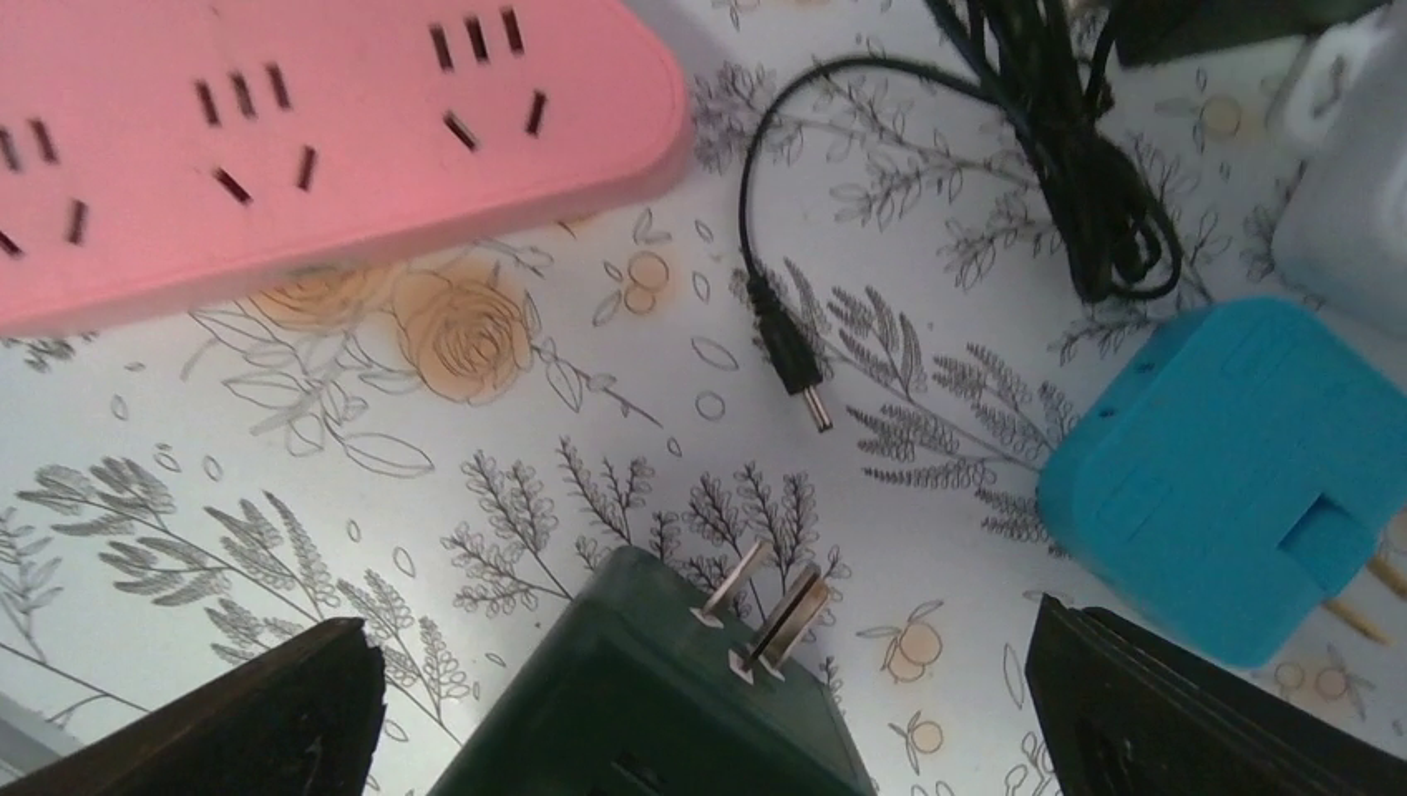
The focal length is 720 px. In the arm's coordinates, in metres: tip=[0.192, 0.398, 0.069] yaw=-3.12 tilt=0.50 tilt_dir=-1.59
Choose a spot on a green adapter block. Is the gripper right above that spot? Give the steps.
Green adapter block: pixel (628, 717)
Going straight down, the gripper lands at: (719, 616)
Gap right in the image ≈ -0.013 m
Gap up in the image ≈ -0.009 m
Image right, in the arm's axes = (cos(yaw), sin(yaw)) = (cos(-3.12), sin(-3.12)) = (-1.000, -0.022)
Image up, in the arm's axes = (-sin(yaw), cos(yaw)) = (0.022, -1.000)
Move = gap right × image right + gap up × image up = -0.013 × (-1.000, -0.022) + (-0.009) × (0.022, -1.000) = (0.013, 0.009) m
New position = tip + move = (0.192, 0.398) + (0.013, 0.009) = (0.205, 0.407) m
Length of the move = √(0.013² + 0.009²) = 0.016 m
Lined up (within 0.02 m)? 0.016 < 0.02, so yes
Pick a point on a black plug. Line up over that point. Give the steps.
Black plug: pixel (783, 339)
Going straight down, the gripper lands at: (719, 616)
Gap right in the image ≈ 0.014 m
Gap up in the image ≈ 0.051 m
Image right, in the arm's axes = (cos(yaw), sin(yaw)) = (cos(-3.12), sin(-3.12)) = (-1.000, -0.022)
Image up, in the arm's axes = (-sin(yaw), cos(yaw)) = (0.022, -1.000)
Move = gap right × image right + gap up × image up = 0.014 × (-1.000, -0.022) + 0.051 × (0.022, -1.000) = (-0.013, -0.051) m
New position = tip + move = (0.192, 0.398) + (-0.013, -0.051) = (0.179, 0.347) m
Length of the move = √((-0.013)² + (-0.051)²) = 0.053 m
Lined up before the move (within 0.02 m)? 0.053 ≥ 0.02, so no
